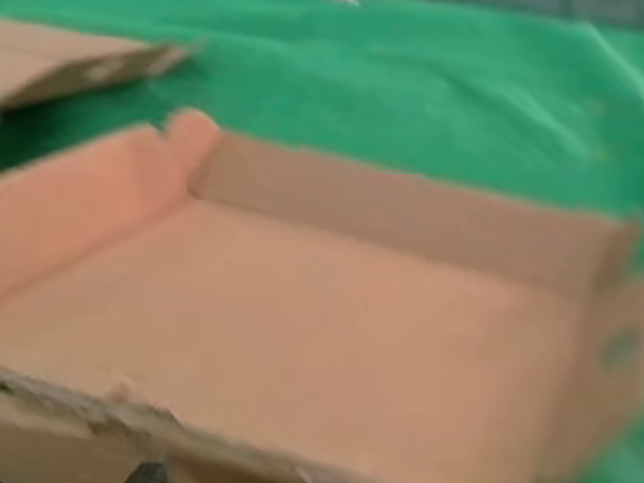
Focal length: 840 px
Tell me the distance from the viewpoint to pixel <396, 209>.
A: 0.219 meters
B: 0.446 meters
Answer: B: 0.446 meters
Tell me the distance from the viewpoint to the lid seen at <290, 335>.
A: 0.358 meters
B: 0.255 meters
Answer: A: 0.358 meters
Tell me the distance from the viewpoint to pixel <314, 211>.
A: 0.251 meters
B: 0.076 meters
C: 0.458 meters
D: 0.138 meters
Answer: C: 0.458 meters
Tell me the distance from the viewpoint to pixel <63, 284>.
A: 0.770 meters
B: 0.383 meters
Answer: B: 0.383 meters
